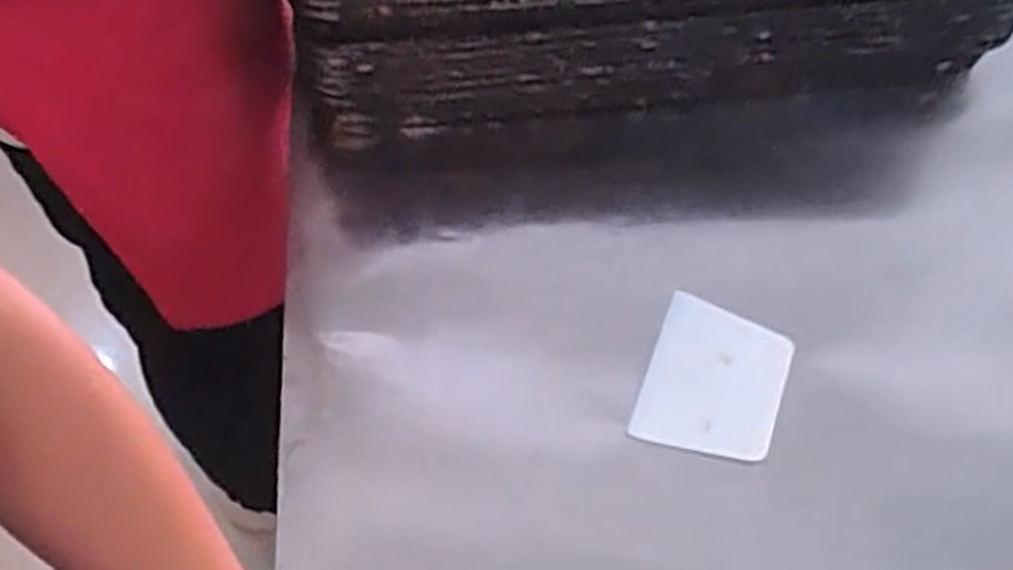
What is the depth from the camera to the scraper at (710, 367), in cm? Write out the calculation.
Edges: (737, 314), (690, 453)
Real span parallel to the image plane: about 10.7 cm
Apparent span = sqrt((737 - 690)^2 + (453 - 314)^2) = 147 px
Focal length: about 960 px
Depth = focal length * real span / apparent span = 960 * 10.7 / 147 = 69.9 cm
